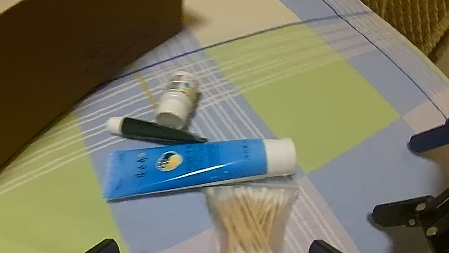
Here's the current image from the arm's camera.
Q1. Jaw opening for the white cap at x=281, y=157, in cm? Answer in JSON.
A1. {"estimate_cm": 2.1}

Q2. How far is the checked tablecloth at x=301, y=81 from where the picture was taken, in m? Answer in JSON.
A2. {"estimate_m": 0.283}

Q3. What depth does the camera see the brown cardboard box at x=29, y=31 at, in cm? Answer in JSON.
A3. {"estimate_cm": 16.3}

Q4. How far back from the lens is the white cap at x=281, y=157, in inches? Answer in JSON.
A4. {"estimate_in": 8.0}

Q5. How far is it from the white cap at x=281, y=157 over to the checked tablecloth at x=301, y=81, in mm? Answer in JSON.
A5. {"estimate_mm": 119}

